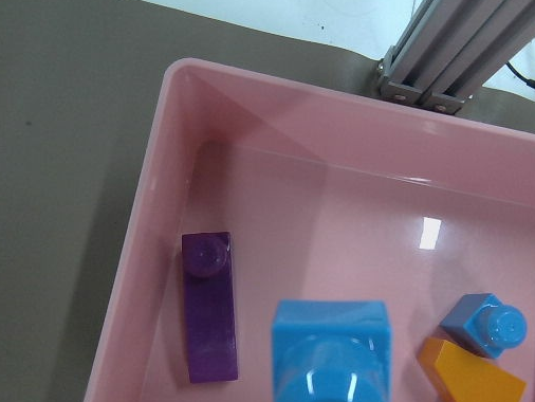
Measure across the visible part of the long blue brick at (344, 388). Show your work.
Physical span ≈ 3.3 cm
Opposite edges: (273, 388), (390, 388)
Span in pixels = 390 - 273 = 117 px
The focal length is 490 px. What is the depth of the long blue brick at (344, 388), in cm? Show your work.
Depth = focal length · physical span / span in pixels = 490 · 3.3 / 117 = 13.8 cm
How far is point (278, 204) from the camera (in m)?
0.36
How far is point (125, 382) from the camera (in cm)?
28.9
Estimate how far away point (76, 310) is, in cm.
33.8
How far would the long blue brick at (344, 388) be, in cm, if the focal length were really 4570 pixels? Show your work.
Depth = focal length · physical span / span in pixels = 4570 · 3.3 / 117 = 128.9 cm
